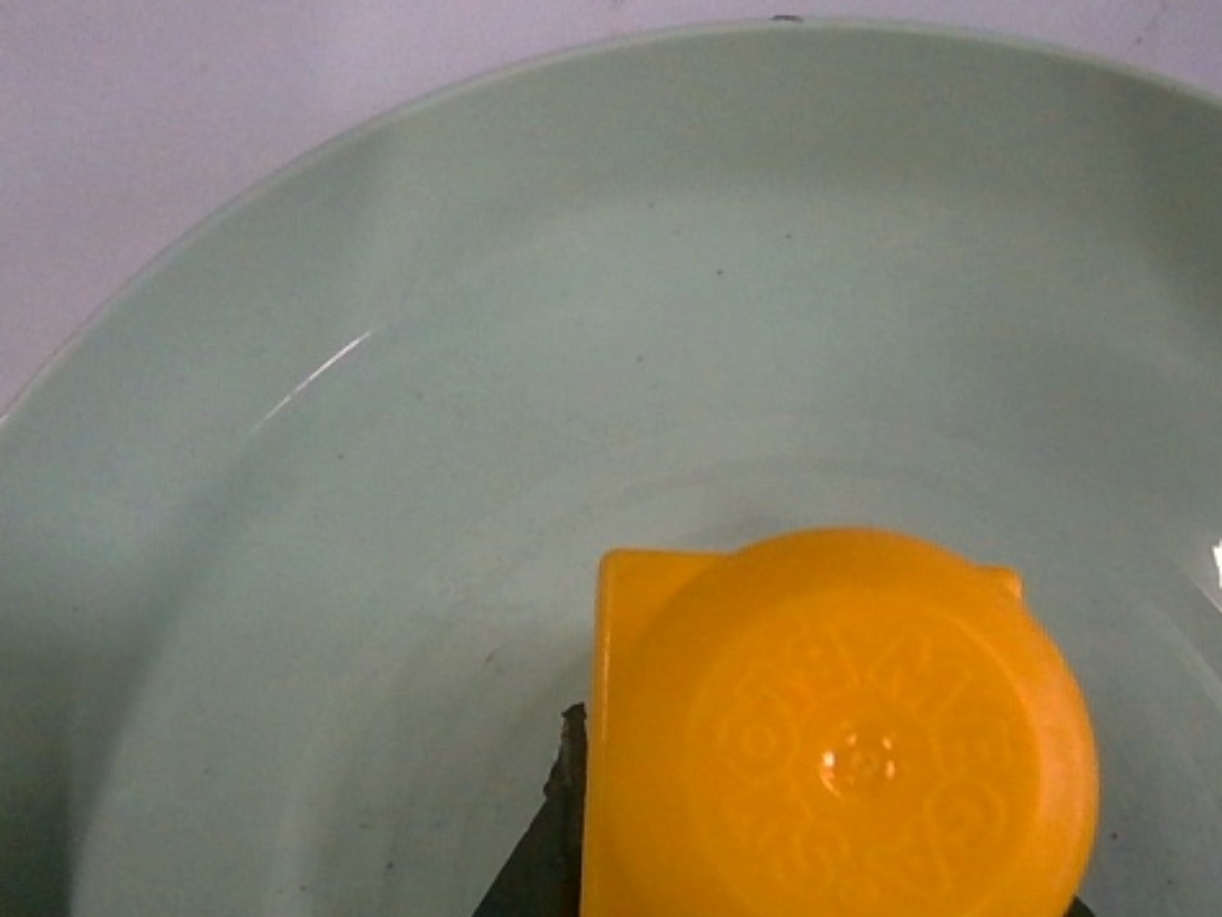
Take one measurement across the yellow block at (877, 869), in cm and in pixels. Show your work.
True size ≈ 3.1 cm
Edges: (584, 852), (1080, 882)
Size in pixels = √((1080 − 584)² + (882 − 852)²) = 497 px
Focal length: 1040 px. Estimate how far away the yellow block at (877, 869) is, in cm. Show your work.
Depth = focal length × true size ÷ size in pixels = 1040 × 3.1 ÷ 497 = 6.5 cm
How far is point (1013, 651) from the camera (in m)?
0.064
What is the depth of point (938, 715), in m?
0.063
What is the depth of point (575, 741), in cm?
9.8
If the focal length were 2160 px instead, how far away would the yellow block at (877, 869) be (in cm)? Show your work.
Depth = focal length × true size ÷ size in pixels = 2160 × 3.1 ÷ 497 = 13.5 cm
